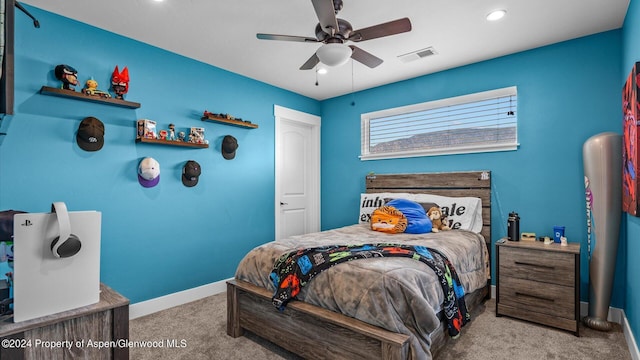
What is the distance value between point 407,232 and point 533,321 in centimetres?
121

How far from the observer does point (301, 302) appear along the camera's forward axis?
82.9 inches

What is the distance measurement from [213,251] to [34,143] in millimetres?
1853

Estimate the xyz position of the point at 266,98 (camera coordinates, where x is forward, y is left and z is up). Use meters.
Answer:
(4.18, 0.69, 1.05)

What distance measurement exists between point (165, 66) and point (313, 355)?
290 centimetres

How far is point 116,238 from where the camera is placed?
2.83 meters

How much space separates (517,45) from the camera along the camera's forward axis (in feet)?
10.1

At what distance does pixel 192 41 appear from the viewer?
3.01 meters

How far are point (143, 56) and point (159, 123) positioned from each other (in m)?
0.62

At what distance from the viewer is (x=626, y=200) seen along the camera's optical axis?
2.30m

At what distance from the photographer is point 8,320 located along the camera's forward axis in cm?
94

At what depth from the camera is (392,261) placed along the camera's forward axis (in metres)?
2.00

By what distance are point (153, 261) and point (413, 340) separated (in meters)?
2.49

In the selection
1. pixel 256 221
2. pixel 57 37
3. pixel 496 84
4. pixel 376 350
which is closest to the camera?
pixel 376 350

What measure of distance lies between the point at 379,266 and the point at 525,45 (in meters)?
2.68

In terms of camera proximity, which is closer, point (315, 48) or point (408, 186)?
point (315, 48)

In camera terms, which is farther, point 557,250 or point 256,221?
point 256,221

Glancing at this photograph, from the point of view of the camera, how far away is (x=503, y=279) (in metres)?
2.79

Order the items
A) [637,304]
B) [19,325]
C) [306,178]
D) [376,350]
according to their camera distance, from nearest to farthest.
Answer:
1. [19,325]
2. [376,350]
3. [637,304]
4. [306,178]

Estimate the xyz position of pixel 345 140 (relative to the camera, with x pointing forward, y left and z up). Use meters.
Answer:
(4.70, -0.37, 0.57)

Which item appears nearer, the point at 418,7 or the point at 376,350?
the point at 376,350

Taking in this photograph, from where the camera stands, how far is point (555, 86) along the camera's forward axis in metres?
3.04

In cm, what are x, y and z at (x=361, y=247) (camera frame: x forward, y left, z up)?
(230, -29, -48)
